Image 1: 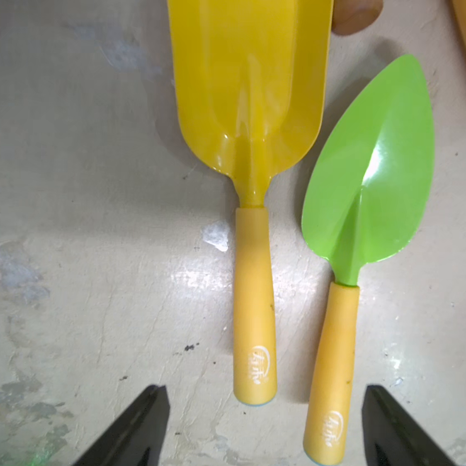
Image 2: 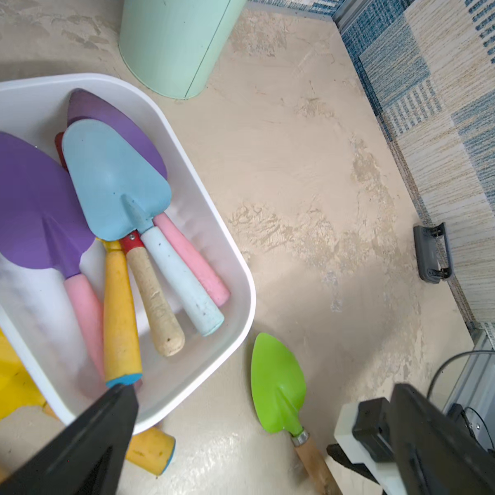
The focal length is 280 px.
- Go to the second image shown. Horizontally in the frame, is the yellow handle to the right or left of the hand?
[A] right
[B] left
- [B]
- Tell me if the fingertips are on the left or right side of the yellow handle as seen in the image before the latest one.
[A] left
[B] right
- [A]
